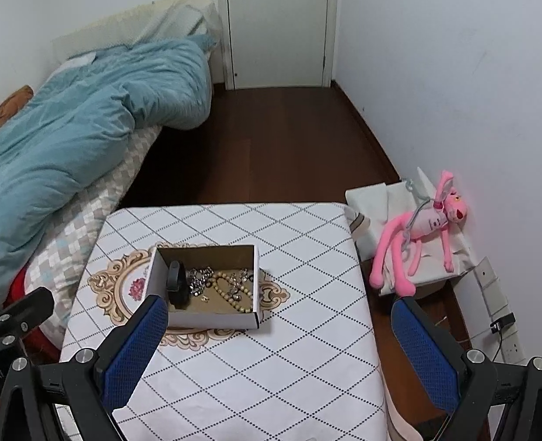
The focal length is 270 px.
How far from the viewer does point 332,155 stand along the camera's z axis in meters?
1.484

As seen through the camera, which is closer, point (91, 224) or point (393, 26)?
point (91, 224)

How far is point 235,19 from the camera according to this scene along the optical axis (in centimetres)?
169.6

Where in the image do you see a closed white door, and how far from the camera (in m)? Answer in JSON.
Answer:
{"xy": [276, 7], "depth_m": 1.627}

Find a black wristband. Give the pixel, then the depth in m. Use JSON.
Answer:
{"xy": [177, 285], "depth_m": 0.413}

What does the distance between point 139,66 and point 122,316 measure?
122.2cm

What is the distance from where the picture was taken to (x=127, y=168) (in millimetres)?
743

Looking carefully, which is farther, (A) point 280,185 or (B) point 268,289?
(A) point 280,185

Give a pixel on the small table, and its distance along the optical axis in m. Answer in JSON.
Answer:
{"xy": [259, 383], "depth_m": 0.352}

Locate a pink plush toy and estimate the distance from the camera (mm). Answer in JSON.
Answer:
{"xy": [421, 234], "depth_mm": 798}

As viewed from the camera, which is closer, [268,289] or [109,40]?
[268,289]

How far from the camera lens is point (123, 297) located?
44.6cm

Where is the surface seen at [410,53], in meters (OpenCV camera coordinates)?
(0.594, -0.722, 0.881)

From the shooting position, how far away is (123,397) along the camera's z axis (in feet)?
0.210

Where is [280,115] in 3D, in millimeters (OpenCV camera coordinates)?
(64, -744, 1818)

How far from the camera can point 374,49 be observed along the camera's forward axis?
47.98 inches

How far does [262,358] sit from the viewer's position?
0.378m

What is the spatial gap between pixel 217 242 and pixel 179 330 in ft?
0.638

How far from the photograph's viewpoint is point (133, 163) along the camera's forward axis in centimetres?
77.1

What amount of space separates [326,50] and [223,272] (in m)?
2.175

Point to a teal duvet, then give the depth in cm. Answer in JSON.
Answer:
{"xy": [62, 134], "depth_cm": 54.3}

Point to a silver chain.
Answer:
[199,277]

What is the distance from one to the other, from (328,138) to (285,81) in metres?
0.930
